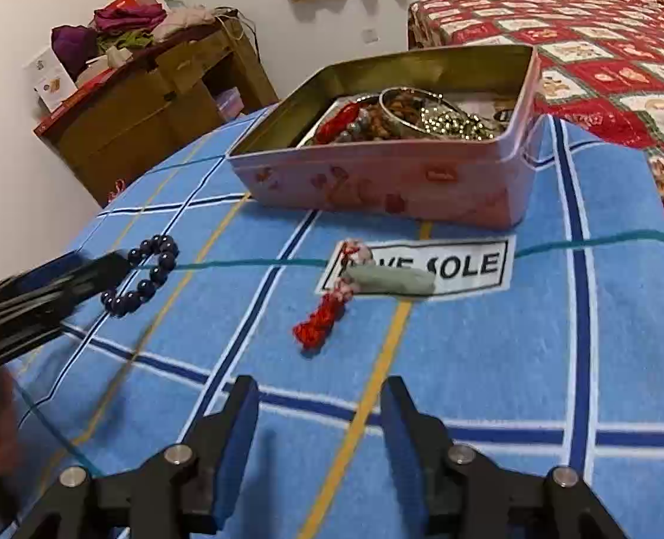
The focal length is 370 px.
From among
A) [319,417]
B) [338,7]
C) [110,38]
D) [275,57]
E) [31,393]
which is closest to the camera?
[319,417]

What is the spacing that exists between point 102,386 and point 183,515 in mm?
183

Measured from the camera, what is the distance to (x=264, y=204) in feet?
0.870

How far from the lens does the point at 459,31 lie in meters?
0.506

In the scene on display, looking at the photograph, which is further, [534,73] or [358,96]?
[358,96]

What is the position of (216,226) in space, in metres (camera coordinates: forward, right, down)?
(0.274, -0.090, -0.035)

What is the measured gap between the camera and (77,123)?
1038 millimetres

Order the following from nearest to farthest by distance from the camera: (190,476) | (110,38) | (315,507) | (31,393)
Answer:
(190,476) → (315,507) → (31,393) → (110,38)

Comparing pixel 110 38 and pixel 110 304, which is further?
pixel 110 38

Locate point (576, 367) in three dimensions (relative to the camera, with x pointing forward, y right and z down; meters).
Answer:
(0.098, 0.082, 0.031)

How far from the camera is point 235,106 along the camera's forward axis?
156.8 cm

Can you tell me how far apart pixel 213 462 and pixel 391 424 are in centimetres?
5.2

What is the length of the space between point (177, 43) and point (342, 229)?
4.364 ft

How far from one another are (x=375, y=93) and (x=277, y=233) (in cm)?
17.8

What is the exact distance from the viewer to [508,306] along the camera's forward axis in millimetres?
130

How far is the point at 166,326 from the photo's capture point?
0.211m

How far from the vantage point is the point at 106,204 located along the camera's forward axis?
1.331 metres

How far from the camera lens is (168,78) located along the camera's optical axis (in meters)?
0.999

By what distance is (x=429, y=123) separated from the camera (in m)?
0.215

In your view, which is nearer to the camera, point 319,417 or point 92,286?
point 319,417

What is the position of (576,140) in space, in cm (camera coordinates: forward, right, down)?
(16.9, 14.4, -7.8)

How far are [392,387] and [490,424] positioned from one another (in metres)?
0.036

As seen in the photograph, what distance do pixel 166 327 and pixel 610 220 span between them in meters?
0.249
